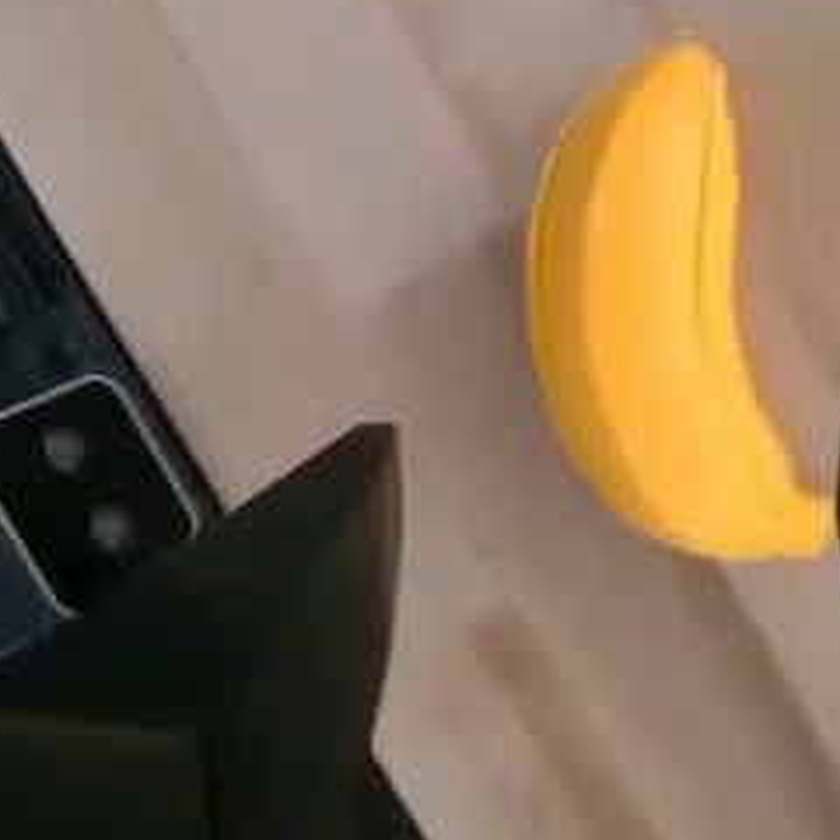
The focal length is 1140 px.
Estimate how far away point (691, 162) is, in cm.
19.3
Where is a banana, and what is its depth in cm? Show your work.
Location: (663, 309)
Opposite edges: (599, 90), (712, 556)
Size in the image = √((712 - 599)² + (556 - 90)²) = 480 px
Real size ≈ 8.4 cm
Depth = focal length · real size / size in the image = 1140 · 8.4 / 480 = 19.9 cm
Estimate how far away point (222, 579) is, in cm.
7.2
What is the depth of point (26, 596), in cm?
20.6
